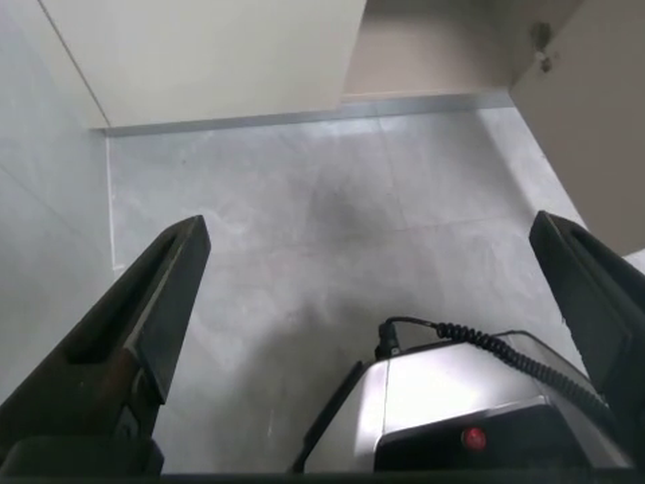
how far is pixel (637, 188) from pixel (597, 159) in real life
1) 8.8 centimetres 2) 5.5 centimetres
1) 8.8 centimetres
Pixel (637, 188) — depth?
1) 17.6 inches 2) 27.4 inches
2) 27.4 inches
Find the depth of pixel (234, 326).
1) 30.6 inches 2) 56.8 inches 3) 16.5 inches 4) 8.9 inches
1) 30.6 inches
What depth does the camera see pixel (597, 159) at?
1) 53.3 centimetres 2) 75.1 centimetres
2) 75.1 centimetres
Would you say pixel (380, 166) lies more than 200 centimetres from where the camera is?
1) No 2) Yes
1) No
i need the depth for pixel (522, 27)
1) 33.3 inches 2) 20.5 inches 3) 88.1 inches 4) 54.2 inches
1) 33.3 inches
